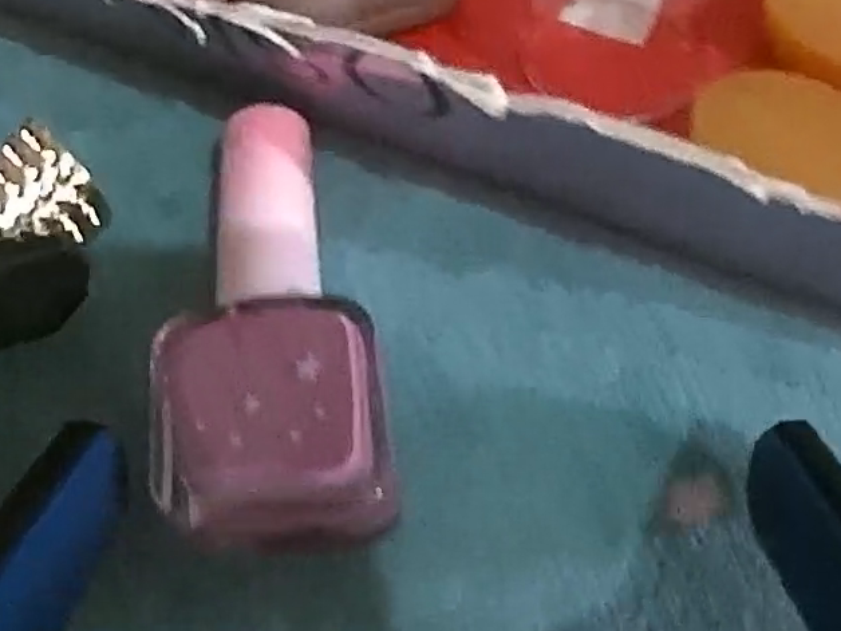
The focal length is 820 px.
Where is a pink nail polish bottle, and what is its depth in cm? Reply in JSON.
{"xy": [264, 387], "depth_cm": 11.1}
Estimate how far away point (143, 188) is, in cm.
15.8
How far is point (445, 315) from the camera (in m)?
0.14
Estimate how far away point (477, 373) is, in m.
0.13
